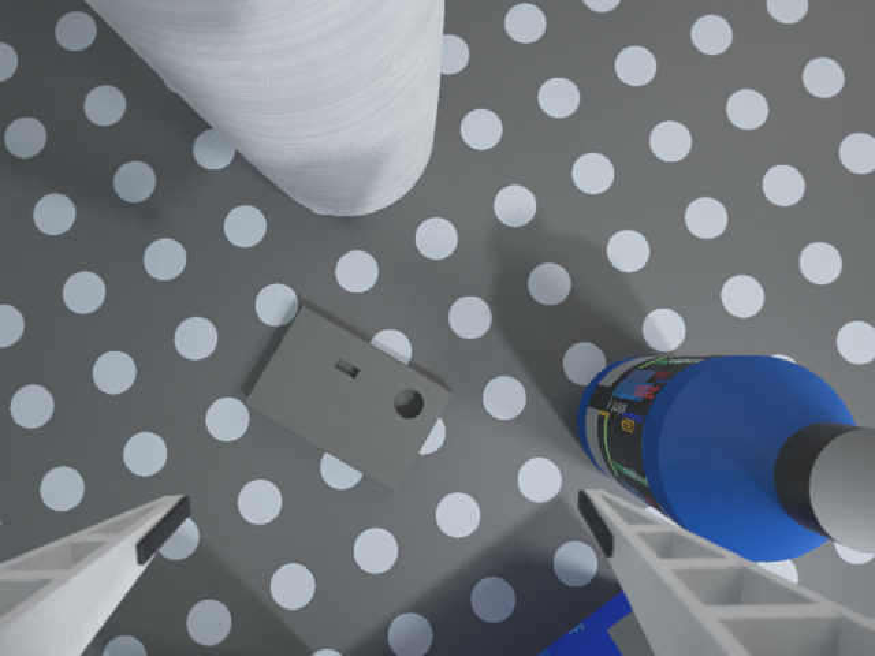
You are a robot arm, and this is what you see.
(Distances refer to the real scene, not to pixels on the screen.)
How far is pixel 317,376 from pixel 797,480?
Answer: 0.19 metres.
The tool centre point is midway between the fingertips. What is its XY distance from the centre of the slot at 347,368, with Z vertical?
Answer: 0.04 metres.
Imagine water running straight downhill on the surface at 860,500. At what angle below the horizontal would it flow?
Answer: 0 degrees.
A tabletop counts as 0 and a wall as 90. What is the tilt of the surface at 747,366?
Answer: 53 degrees.
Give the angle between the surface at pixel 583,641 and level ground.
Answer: 90 degrees.
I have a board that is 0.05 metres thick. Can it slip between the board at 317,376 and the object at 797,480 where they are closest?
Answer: Yep.
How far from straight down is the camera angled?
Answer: 4 degrees.
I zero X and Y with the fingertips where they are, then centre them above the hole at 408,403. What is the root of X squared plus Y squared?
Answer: 0.01 metres.
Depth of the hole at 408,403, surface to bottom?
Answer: 0.01 metres.
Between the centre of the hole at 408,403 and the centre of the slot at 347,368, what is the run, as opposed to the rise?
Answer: 0.04 metres.
